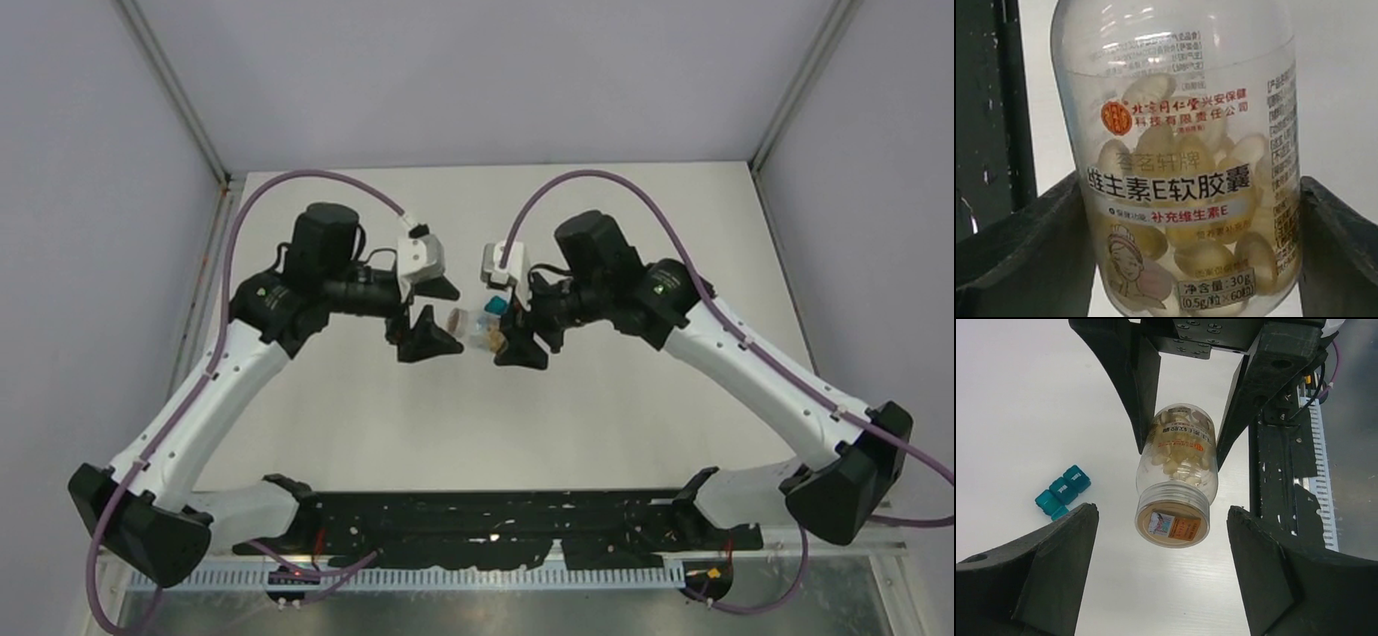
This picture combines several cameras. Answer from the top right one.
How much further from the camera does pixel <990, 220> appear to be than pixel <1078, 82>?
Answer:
30.2cm
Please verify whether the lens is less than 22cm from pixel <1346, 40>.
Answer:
no
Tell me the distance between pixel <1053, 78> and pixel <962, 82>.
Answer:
7.1cm
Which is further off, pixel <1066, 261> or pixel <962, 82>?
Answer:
pixel <962, 82>
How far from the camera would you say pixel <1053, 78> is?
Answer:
40.0cm
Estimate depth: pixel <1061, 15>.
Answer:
10.4cm
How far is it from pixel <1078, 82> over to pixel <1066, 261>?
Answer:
3.9cm
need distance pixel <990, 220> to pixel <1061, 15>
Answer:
32.8cm
